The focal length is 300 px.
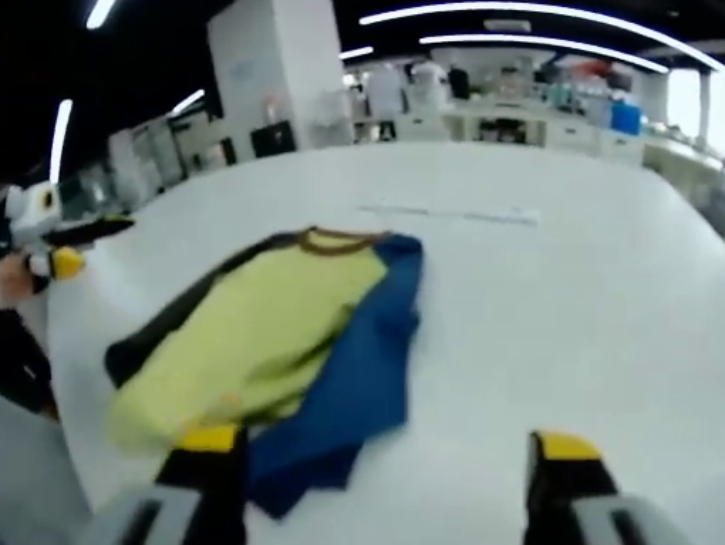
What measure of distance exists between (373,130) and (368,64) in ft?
10.941

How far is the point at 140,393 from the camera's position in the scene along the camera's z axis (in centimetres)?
18.5

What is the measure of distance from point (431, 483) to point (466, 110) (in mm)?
2707

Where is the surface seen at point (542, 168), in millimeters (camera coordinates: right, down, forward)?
(427, -260, 594)

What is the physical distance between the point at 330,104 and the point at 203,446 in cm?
285.6

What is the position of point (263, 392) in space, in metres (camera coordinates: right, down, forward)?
(-0.074, 0.087, 0.200)

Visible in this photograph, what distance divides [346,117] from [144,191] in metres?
4.636

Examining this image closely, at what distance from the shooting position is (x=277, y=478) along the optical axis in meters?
0.134

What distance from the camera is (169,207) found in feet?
3.402

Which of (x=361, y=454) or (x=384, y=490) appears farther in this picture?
(x=361, y=454)

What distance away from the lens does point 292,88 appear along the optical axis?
238.9 centimetres

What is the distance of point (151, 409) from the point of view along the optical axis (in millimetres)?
177

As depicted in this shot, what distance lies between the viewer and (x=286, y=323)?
0.922 ft

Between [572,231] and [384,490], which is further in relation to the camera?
[572,231]

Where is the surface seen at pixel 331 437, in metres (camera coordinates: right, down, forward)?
(-0.019, 0.096, 0.155)

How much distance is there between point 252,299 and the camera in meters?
0.329

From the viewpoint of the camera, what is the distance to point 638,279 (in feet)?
0.776

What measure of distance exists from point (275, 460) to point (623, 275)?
0.384 m

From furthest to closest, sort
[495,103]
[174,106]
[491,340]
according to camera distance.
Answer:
[174,106] > [495,103] > [491,340]

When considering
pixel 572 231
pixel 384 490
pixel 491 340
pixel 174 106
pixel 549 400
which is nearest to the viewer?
pixel 384 490

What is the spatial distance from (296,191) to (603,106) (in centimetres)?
268.1

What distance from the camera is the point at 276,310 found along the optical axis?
0.303 metres

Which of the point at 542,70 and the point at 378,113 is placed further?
the point at 542,70
